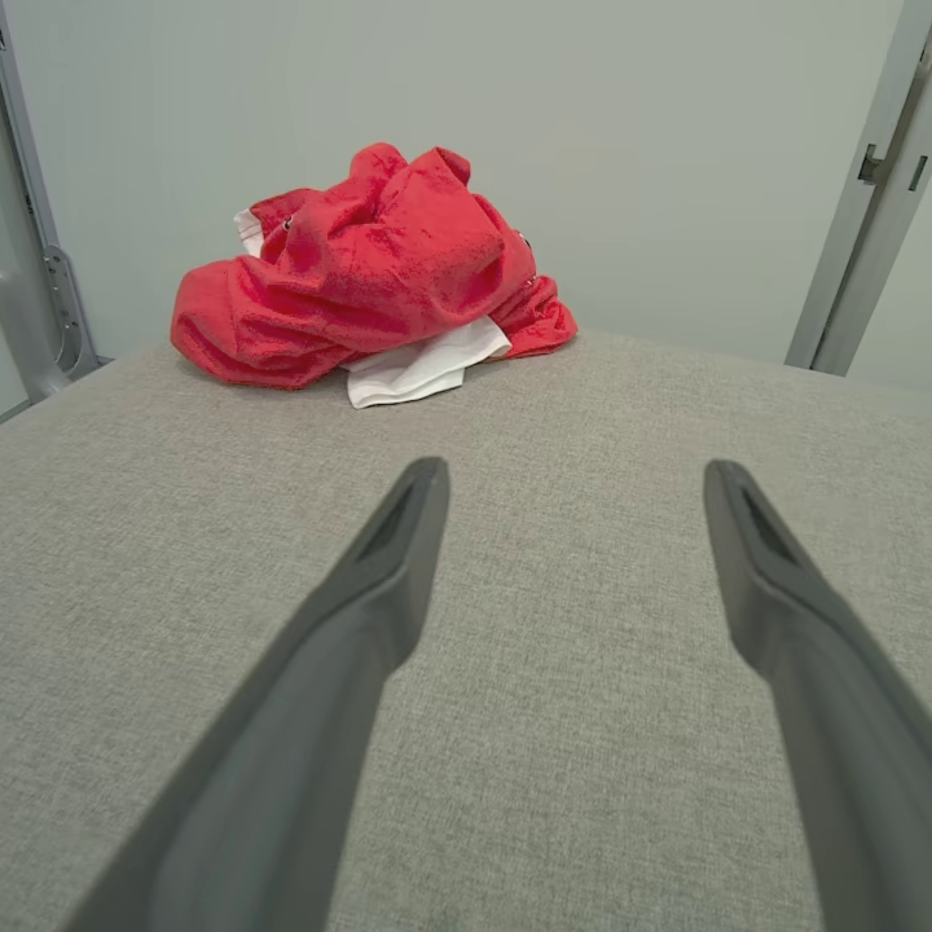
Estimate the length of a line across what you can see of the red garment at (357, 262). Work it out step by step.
Real size ≈ 20.3 cm
Opposite edges: (179, 289), (524, 238)
Size in the image = √((524 - 179)² + (289 - 238)²) = 349 px
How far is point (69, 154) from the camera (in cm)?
76.5
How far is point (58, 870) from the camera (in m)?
0.160
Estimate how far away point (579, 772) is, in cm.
19.3
